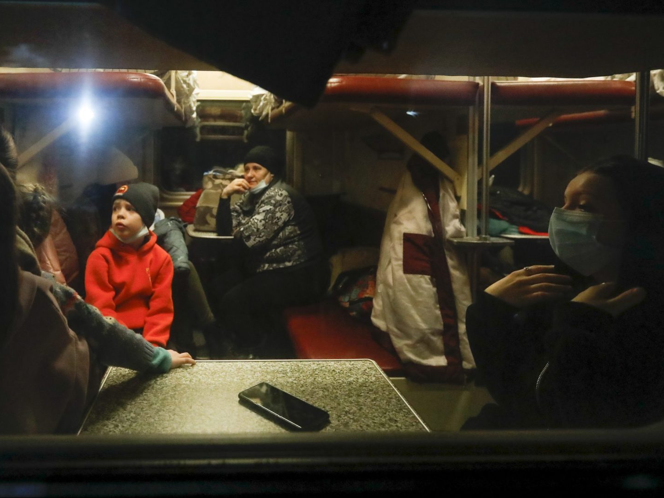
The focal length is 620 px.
> How far off is the seat cushion @ (336, 336) from the camouflage bag @ (213, 198) (feet)? Reply in plain English.
Roughly 3.3 feet in a straight line.
> Which is the far one, the black trousers @ (268, 303) or the point at (556, 321)? Reply in plain English.
Looks like the black trousers @ (268, 303).
> I need to know which is nearer the camera, the white face mask @ (583, 239) or the seat cushion @ (336, 336). Reply in plain English.
The white face mask is nearer.
> Is the camouflage bag @ (213, 198) less than 8 feet out from the lens? (Y/N)
N
> Could you work out the distance between the woman wearing blue surgical mask @ (604, 307) and the black trousers @ (268, 303) (feet)? Reply in plain English.
My estimate is 5.9 feet.
> Give me the range from the camera to the woman wearing blue surgical mask @ (604, 307). (Unit: feet) Reply in plain English.
It's roughly 5.1 feet from the lens.
> Report the depth value at the point at (516, 302). (Unit: feet) Reply in plain English.
The point at (516, 302) sits about 5.6 feet away.
> The point at (562, 351) — depth (feet)? Reply in plain English.
The depth is 5.2 feet.
